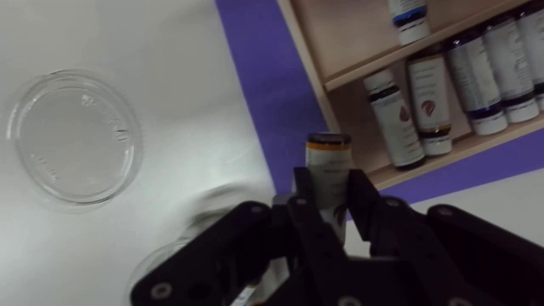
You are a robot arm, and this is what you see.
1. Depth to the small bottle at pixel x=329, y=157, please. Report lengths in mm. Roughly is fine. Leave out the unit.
161
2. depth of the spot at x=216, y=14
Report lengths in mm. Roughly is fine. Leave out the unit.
257
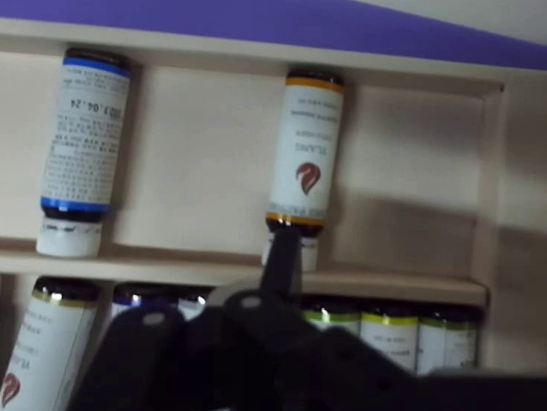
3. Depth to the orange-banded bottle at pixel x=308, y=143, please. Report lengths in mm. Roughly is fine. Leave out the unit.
215
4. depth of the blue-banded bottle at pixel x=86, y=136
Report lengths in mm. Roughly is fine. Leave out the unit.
212
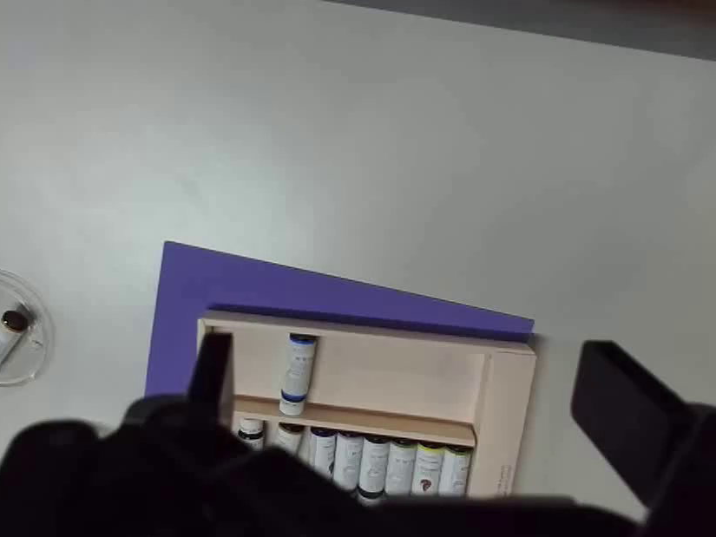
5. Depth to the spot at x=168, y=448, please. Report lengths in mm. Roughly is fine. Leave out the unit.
103
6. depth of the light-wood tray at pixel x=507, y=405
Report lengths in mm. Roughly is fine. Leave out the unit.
555
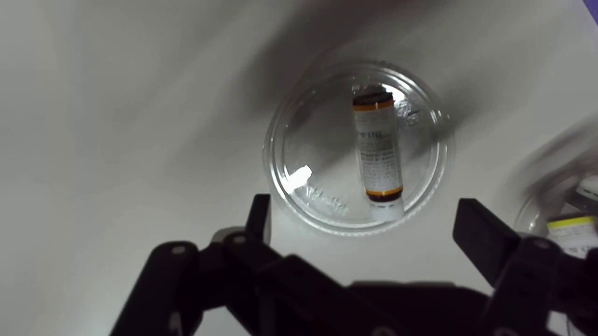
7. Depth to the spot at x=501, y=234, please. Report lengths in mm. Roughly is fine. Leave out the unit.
127
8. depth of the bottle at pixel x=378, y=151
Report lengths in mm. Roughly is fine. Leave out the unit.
208
